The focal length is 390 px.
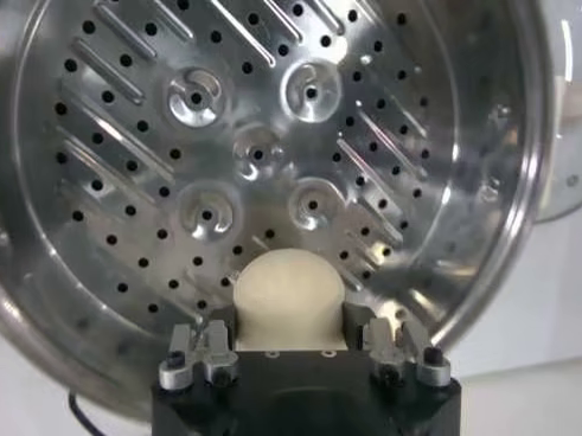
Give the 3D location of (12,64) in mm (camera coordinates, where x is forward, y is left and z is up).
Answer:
(201, 149, 82)

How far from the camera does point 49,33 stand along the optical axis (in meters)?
0.208

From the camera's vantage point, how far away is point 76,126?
0.226m

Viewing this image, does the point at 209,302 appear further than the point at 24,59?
Yes

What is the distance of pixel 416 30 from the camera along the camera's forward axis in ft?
0.846

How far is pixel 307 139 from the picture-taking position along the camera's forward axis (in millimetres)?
261

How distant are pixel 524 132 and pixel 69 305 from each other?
0.917ft

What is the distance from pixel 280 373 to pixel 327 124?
0.168 meters

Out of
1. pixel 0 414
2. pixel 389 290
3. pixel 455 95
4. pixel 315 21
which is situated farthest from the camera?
pixel 0 414

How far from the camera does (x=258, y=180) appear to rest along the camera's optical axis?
0.260 metres

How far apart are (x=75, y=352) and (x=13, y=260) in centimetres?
5.7

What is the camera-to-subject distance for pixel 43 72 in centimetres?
21.2

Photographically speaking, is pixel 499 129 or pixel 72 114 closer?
pixel 72 114

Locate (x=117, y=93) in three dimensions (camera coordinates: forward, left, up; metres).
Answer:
(0.226, 0.102, 0.074)

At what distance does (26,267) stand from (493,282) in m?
0.264

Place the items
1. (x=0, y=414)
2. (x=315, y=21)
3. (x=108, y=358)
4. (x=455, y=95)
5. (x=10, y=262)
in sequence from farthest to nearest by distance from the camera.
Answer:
(x=0, y=414)
(x=455, y=95)
(x=315, y=21)
(x=108, y=358)
(x=10, y=262)

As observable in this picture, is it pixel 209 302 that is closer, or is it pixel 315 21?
pixel 315 21

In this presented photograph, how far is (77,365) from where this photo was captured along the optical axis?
0.617ft

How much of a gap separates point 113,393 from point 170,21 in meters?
0.207

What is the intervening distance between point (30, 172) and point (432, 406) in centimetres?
24.0

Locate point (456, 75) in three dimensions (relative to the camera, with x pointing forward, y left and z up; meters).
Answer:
(0.264, -0.109, 0.094)

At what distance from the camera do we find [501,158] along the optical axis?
243 millimetres

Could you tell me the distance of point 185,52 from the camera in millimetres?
229
